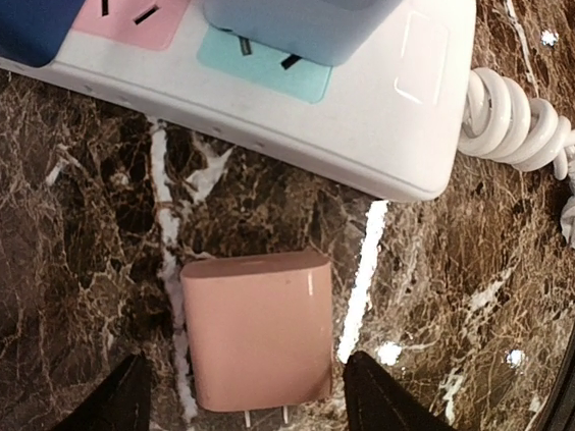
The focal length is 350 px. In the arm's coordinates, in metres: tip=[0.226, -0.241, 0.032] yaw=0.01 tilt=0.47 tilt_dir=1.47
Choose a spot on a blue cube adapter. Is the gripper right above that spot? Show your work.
Blue cube adapter: pixel (5, 0)
Where the gripper would land: (251, 373)
Offset right in the picture ≈ -0.053 m
Offset up in the picture ≈ 0.094 m
Picture right, in the arm's axes = (cos(yaw), sin(yaw)) = (cos(0.01), sin(0.01)) = (1.000, 0.010)
Picture up, in the arm's axes = (-sin(yaw), cos(yaw)) = (-0.010, 1.000)
Move = offset right × picture right + offset up × picture up = -0.053 × (1.000, 0.010) + 0.094 × (-0.010, 1.000) = (-0.054, 0.093) m
Goal = tip + move = (0.226, -0.241) + (-0.054, 0.093) = (0.172, -0.148) m
Length of the move = √((-0.054)² + 0.093²) = 0.108 m
Lined up (within 0.02 m)? 0.108 ≥ 0.02, so no
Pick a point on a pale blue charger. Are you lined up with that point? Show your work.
Pale blue charger: pixel (309, 0)
Where the gripper would land: (251, 373)
Offset right in the picture ≈ 0.011 m
Offset up in the picture ≈ 0.087 m
Picture right, in the arm's axes = (cos(yaw), sin(yaw)) = (cos(0.01), sin(0.01)) = (1.000, 0.010)
Picture up, in the arm's axes = (-sin(yaw), cos(yaw)) = (-0.010, 1.000)
Move = offset right × picture right + offset up × picture up = 0.011 × (1.000, 0.010) + 0.087 × (-0.010, 1.000) = (0.010, 0.087) m
Goal = tip + move = (0.226, -0.241) + (0.010, 0.087) = (0.236, -0.154) m
Length of the move = √(0.010² + 0.087²) = 0.088 m
Lined up (within 0.02 m)? 0.088 ≥ 0.02, so no
